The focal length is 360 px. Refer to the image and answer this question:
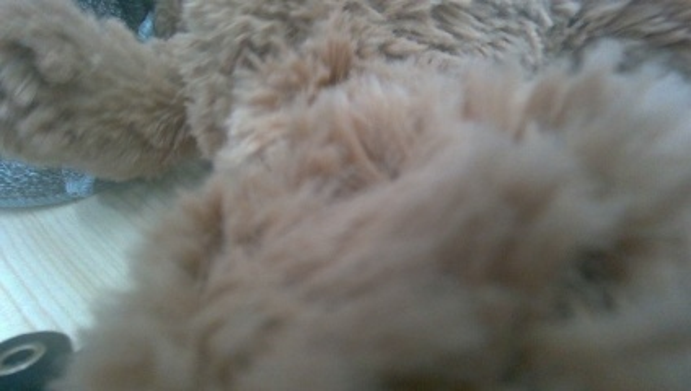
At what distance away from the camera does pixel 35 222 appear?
16.3cm

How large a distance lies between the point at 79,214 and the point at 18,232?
0.024 metres

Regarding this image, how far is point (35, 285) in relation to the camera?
0.463ft

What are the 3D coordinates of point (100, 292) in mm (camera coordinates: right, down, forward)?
(-95, 38, 136)

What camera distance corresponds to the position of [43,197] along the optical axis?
17.0 centimetres

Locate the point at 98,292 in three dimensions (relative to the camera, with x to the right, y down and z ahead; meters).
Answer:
(-0.096, 0.038, 0.137)

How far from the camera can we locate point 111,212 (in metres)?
0.167

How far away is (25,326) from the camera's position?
0.129 meters

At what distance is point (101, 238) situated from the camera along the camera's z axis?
0.514ft

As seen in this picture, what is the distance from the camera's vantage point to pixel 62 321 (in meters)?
0.127

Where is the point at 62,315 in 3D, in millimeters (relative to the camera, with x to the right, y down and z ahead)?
(-106, 45, 132)

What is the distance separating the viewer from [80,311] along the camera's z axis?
13.0 centimetres

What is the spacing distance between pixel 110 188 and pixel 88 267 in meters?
0.048

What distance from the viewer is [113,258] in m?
0.149
